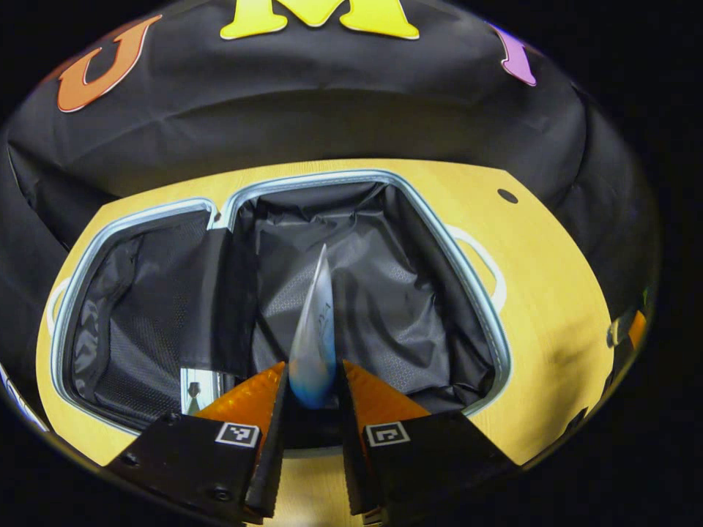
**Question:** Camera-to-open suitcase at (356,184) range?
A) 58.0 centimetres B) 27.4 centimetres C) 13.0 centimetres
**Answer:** B) 27.4 centimetres

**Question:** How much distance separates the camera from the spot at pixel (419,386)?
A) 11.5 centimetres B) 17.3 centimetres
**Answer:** B) 17.3 centimetres

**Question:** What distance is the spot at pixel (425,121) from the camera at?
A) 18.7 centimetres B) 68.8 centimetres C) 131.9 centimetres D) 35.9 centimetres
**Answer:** D) 35.9 centimetres

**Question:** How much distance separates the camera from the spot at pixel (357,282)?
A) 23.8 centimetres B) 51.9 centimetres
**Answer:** A) 23.8 centimetres

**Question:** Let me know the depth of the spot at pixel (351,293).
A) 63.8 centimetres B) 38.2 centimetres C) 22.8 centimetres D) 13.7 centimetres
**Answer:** C) 22.8 centimetres

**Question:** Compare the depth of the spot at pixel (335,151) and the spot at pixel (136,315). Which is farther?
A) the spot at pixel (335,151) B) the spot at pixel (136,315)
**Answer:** A) the spot at pixel (335,151)

